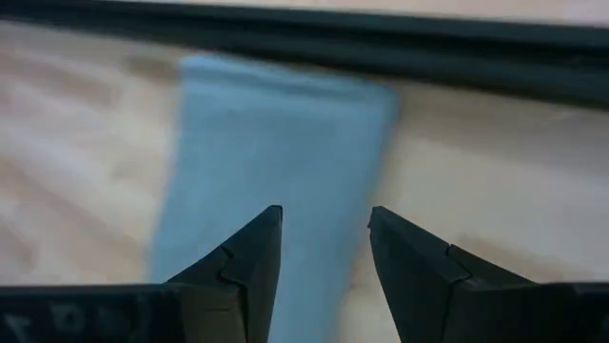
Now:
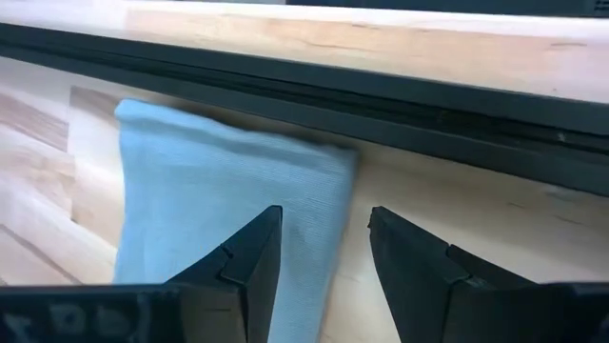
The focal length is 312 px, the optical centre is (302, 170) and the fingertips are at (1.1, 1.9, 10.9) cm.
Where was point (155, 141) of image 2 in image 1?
[213, 89]
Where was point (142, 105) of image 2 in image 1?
[203, 59]
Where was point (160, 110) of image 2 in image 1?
[219, 63]
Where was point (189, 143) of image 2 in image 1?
[243, 90]
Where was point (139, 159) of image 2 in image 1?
[194, 108]
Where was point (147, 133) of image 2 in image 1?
[204, 84]
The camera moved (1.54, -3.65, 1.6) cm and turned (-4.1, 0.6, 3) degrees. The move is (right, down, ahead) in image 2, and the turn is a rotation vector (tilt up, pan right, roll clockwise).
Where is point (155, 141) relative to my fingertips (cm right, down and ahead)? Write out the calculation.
Same point in image 1: (213, 89)
Lens distortion: small
Without the rotation = (213, 89) rotated by (4.1, -0.6, -3) degrees = (203, 69)
Shift in y = 69 − 141 = -72 px
Pixels from centre = 69 − 170 = -101 px
Depth = (focal length × move down − pixels from centre × move ahead) / shift = (312 × (-3.65) − (-101) × 1.6) / (-72) = (-1138.8 − (-161.6)) / (-72) = -977.2 / (-72) = 13.6 cm
Right of the camera = (x − centre x) × depth / focal length = (155 − 302) × 13.6 / 312 = -6.4 cm
Down from the camera = (y − centre y) × depth / focal length = (141 − 170) × 13.6 / 312 = -1.3 cm
Offset = (right, down, depth) − fingertips = (-6.4, -1.3, 13.6) − (1.1, 1.9, 10.9) = (-7.5, -3.2, 2.7) cm
Is that point where the fingertips would close? no
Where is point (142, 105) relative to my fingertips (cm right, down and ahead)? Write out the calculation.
Same point in image 1: (203, 59)
Lens distortion: small
Without the rotation = (203, 59) rotated by (4.1, -0.6, -3) degrees = (190, 38)
Shift in y = 38 − 105 = -67 px
Pixels from centre = 38 − 170 = -132 px
Depth = (focal length × move down − pixels from centre × move ahead) / shift = (312 × (-3.65) − (-132) × 1.6) / (-67) = (-1138.8 − (-211.2)) / (-67) = -927.6 / (-67) = 13.8 cm
Right of the camera = (x − centre x) × depth / focal length = (142 − 302) × 13.8 / 312 = -7.1 cm
Down from the camera = (y − centre y) × depth / focal length = (105 − 170) × 13.8 / 312 = -2.9 cm
Offset = (right, down, depth) − fingertips = (-7.1, -2.9, 13.8) − (1.1, 1.9, 10.9) = (-8.2, -4.8, 2.9) cm
Is that point where the fingertips would close? no
